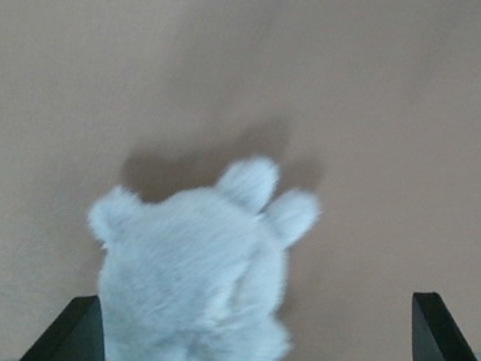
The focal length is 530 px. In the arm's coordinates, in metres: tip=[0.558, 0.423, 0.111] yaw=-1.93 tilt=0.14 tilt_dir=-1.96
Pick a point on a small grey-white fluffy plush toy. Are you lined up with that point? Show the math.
Small grey-white fluffy plush toy: pixel (201, 292)
Spot straight below the gripper: (245, 240)
Error right in the picture ≈ -0.018 m
Error up in the picture ≈ -0.017 m
Picture right, in the arm's axes = (cos(yaw), sin(yaw)) = (cos(-1.93), sin(-1.93)) = (-0.352, -0.936)
Picture up, in the arm's axes = (-sin(yaw), cos(yaw)) = (0.936, -0.352)
Move = error right * picture right + error up * picture up = -0.018 * (-0.352, -0.936) + (-0.017) * (0.936, -0.352) = (-0.010, 0.023) m
New position = tip + move = (0.558, 0.423) + (-0.010, 0.023) = (0.548, 0.446) m
Length of the move = sqrt((-0.010)^2 + 0.023^2) = 0.025 m
Lined up (within 0.02 m)? 0.025 >= 0.02, so no
